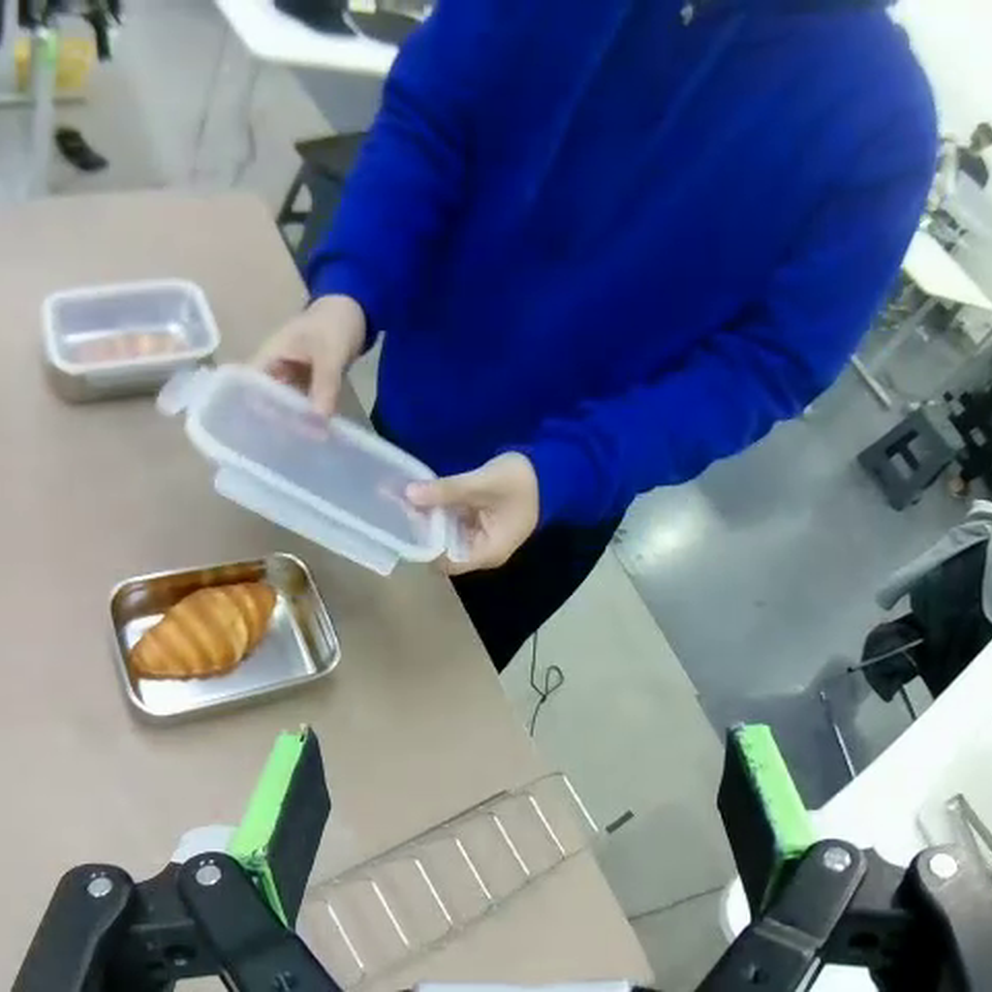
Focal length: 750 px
> Suppose the image were accidentally flipped top-to-bottom. On which side of centre would the croissant seen at x=205, y=635 then be, right or left?
A: left
B: right
A
> Suppose the robot wants the croissant seen at x=205, y=635 to leave its view as fast as possible. Should it rotate the camera left or right?
A: left
B: right
B
> Would the centre of the photo get closer to the container seen at x=112, y=339 if the container seen at x=112, y=339 were nudged slightly rightward?
A: yes
B: no
A
